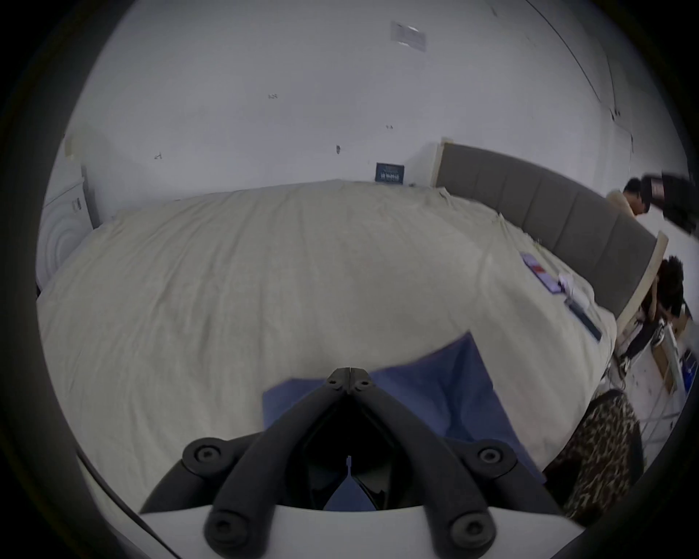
The distance between the lens and the spot at (x=201, y=395) is 15.7cm.
Checking the spot at (x=344, y=116) against the spot at (x=393, y=441), the farther from the camera turns out to be the spot at (x=344, y=116).
The depth of the spot at (x=355, y=248) is 41.2cm.
From the viewpoint of this photo, the spot at (x=257, y=147) is 80.3cm away.
Measured in 3D, the distance from the spot at (x=344, y=116) to the spot at (x=355, y=240) is 82.4cm.
The depth at the spot at (x=355, y=240) is 44.1cm.
